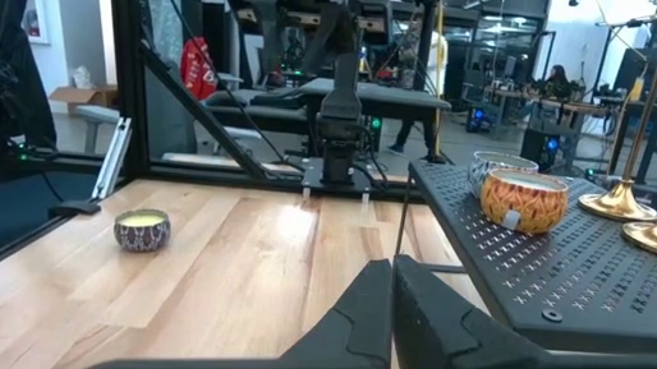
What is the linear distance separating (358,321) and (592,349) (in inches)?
6.85

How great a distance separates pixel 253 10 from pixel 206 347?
0.346m

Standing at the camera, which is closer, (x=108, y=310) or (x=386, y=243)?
(x=108, y=310)

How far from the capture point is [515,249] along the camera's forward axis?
266 mm

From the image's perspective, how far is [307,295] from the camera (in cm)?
44.4

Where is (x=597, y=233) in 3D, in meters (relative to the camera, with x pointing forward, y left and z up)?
(0.309, -0.212, -0.038)

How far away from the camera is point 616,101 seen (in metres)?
3.524

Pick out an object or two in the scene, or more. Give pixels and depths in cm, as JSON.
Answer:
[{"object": "rack", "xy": [588, 268], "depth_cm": 24.5}]

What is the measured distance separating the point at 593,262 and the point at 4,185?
70.08 inches

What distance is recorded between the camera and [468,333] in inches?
2.47

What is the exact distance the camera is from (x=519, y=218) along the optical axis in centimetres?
28.7

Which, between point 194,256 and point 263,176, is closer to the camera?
point 194,256

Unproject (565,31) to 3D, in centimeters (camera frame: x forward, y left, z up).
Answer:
(395.3, -233.0, 150.7)

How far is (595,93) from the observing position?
3.630m

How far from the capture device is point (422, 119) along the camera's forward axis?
1.262m

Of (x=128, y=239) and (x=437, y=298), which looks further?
(x=128, y=239)

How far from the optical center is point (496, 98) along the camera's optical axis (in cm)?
410.0

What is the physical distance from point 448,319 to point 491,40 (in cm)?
461.9
